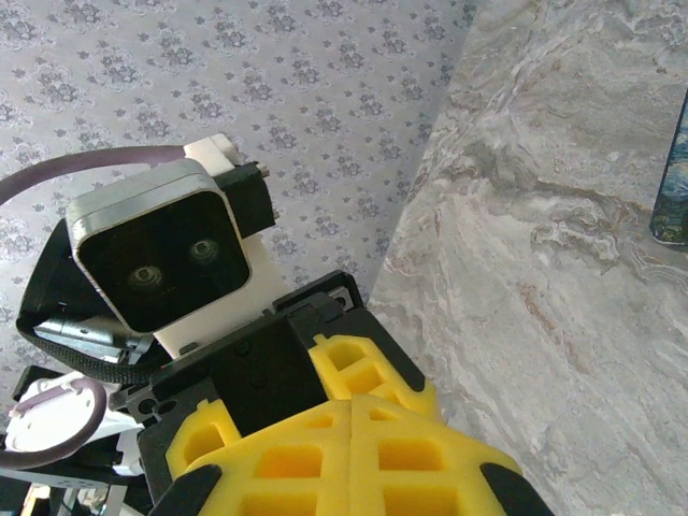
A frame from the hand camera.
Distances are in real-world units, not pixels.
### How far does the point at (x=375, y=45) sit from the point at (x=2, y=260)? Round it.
Close to 69 cm.

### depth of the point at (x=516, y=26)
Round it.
Roughly 59 cm from the viewpoint.

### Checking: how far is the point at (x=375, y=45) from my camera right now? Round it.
Approximately 74 cm.

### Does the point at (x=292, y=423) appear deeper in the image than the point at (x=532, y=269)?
No.

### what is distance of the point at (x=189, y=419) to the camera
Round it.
Close to 12 cm.

